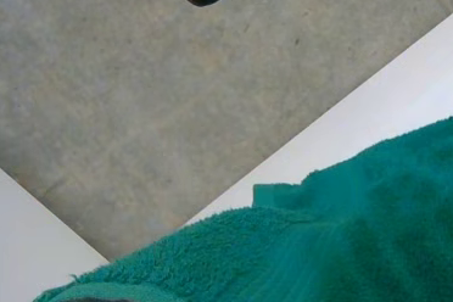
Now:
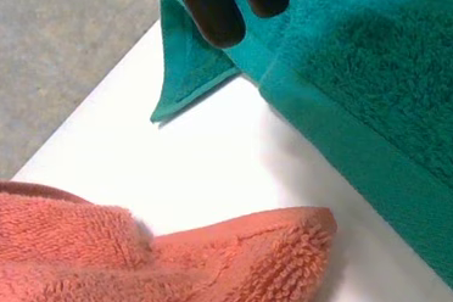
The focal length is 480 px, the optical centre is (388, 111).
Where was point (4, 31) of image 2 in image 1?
[232, 93]
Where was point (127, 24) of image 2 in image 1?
[316, 101]
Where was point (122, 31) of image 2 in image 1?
[312, 105]
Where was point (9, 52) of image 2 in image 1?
[230, 110]
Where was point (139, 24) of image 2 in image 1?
[325, 102]
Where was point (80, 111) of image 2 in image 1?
[269, 167]
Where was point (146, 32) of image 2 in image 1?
[330, 109]
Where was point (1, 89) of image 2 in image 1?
[218, 136]
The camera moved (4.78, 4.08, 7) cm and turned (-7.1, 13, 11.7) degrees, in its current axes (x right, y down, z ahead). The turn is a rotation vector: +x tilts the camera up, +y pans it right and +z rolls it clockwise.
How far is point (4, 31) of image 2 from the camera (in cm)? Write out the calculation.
In image 1: (232, 93)
Lens distortion: too large to triangulate
Estimated depth ≈ 48.2 cm
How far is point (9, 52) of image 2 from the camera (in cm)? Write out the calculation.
In image 1: (230, 110)
Lens distortion: too large to triangulate
Estimated depth ≈ 48.7 cm
